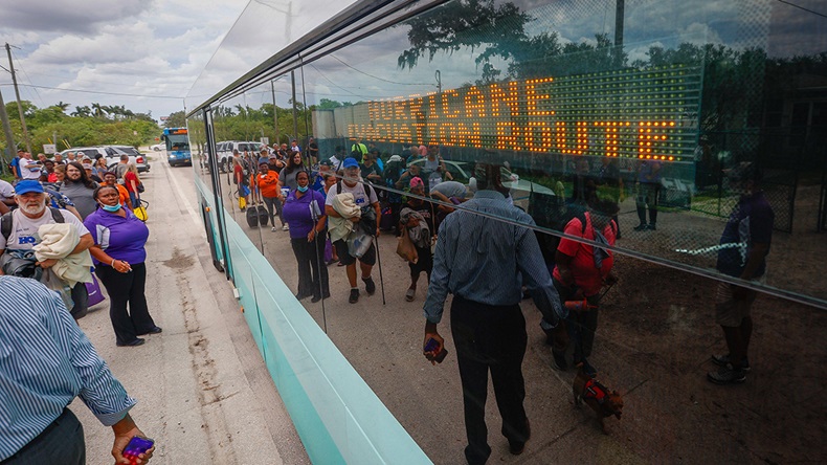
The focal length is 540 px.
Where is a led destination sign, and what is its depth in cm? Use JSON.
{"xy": [549, 115], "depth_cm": 131.7}
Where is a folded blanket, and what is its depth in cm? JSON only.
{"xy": [62, 251], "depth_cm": 488.1}
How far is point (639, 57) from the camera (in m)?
1.141
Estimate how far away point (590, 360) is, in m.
1.287
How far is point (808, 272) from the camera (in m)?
0.977
